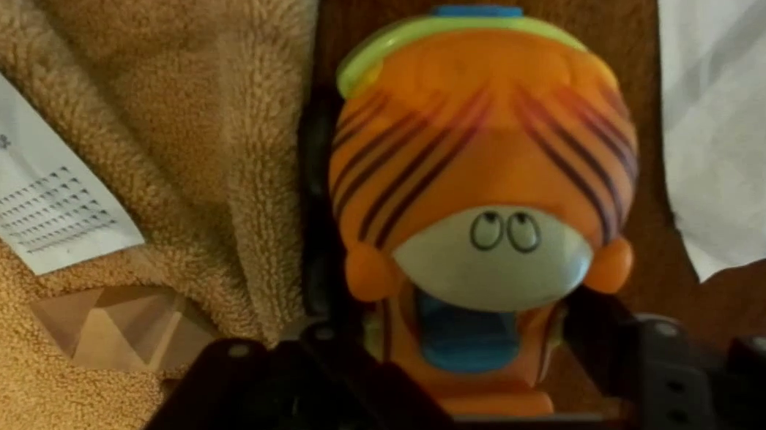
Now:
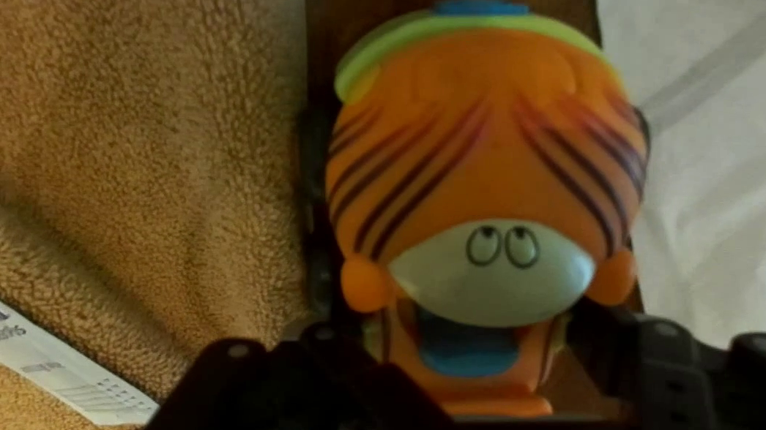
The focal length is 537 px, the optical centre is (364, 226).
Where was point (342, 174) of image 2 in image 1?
moved
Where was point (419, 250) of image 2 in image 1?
moved
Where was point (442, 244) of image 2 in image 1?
moved
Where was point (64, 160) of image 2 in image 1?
out of view
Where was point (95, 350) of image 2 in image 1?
[62, 124]
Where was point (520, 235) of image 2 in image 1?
moved
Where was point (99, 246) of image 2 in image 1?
[84, 5]
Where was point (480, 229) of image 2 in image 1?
moved
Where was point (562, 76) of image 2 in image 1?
moved
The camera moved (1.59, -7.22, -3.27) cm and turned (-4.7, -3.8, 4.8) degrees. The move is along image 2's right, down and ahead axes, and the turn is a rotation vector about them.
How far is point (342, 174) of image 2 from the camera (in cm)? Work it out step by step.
Match in image 1: it moved, so can't triangulate
Estimated depth: about 12.8 cm
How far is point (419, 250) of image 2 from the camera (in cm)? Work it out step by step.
Match in image 1: it moved, so can't triangulate
Estimated depth: about 12.0 cm
